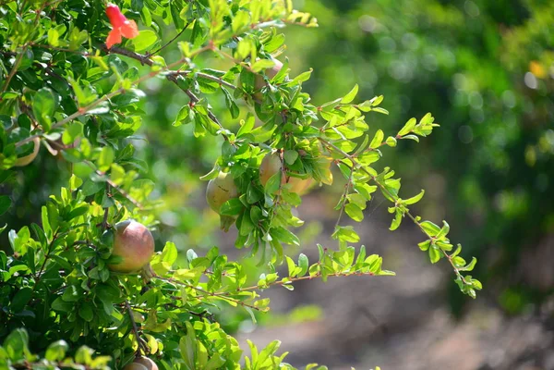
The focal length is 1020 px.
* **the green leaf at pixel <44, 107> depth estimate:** 3.7 ft.
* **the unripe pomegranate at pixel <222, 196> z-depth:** 4.3 ft.
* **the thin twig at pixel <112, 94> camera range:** 3.7 ft.
